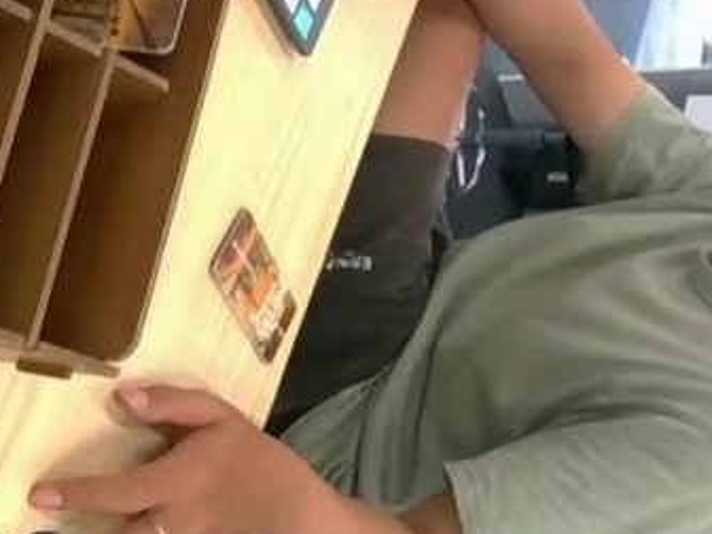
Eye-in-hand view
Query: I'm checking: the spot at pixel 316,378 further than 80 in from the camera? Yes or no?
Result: No.
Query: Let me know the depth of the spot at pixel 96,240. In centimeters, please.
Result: Around 30.5 cm.
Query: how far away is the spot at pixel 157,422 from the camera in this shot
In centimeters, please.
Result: Around 55.1 cm.
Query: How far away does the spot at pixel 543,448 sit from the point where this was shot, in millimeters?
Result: Around 794 mm.
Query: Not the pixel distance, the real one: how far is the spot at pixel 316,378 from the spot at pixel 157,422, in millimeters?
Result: Around 385 mm.
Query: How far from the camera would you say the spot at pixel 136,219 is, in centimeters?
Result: Around 30.3 cm.
